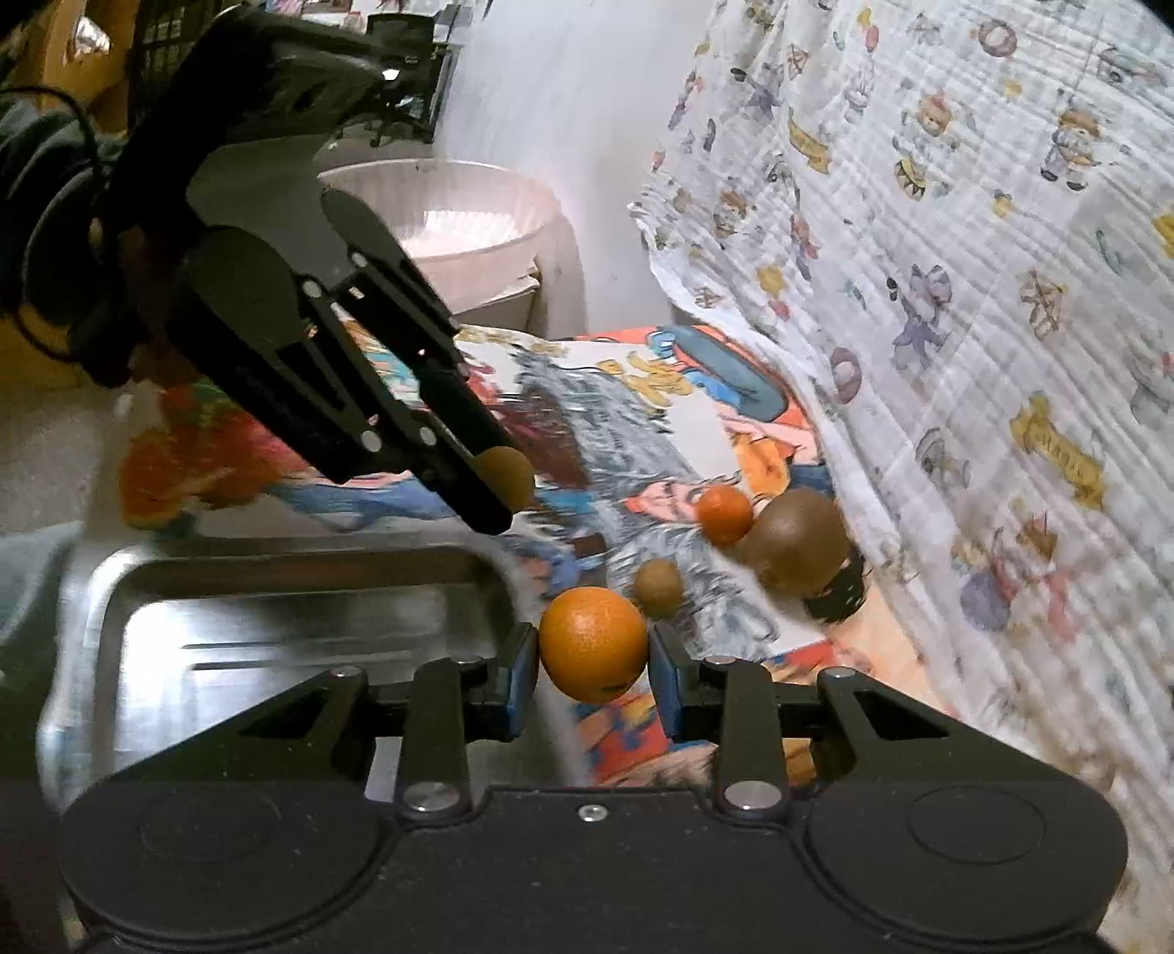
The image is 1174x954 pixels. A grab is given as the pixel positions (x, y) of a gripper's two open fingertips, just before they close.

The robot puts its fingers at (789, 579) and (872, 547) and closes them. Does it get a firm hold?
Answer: No

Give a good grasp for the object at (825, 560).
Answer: [[757, 492], [814, 619]]

